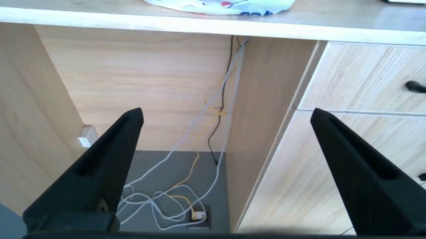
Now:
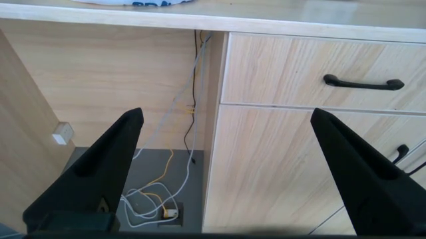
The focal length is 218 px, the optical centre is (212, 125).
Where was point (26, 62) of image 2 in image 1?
[57, 65]
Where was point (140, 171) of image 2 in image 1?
[165, 173]
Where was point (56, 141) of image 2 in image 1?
[82, 144]
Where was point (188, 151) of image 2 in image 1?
[212, 153]
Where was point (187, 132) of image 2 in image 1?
[212, 134]
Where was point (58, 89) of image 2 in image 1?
[87, 92]
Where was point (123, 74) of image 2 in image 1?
[155, 76]
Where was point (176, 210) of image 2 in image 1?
[203, 213]
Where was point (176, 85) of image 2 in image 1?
[208, 88]
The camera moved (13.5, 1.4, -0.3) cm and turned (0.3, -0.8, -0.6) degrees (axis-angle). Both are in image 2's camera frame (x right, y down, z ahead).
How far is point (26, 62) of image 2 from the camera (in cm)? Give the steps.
Match in image 1: (57, 65)
Lens distortion: too large to triangulate
Depth ~ 76.0 cm
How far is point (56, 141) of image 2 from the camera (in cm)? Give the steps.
Match in image 1: (82, 144)
Lens distortion: small
Without the rotation = (82, 144) rotated by (-0.3, 0.8, 0.6) degrees = (86, 144)
Parallax in x = 86 - 56 = 30 px
Pixels from centre = 86 - 212 = -126 px
Depth = (focal length * move right - pixels from centre * move ahead) / parallax = (218 * 13.5 - (-126) * (-0.3)) / 30 = (2943 - 37.8) / 30 = 2905.2 / 30 = 96.8 cm
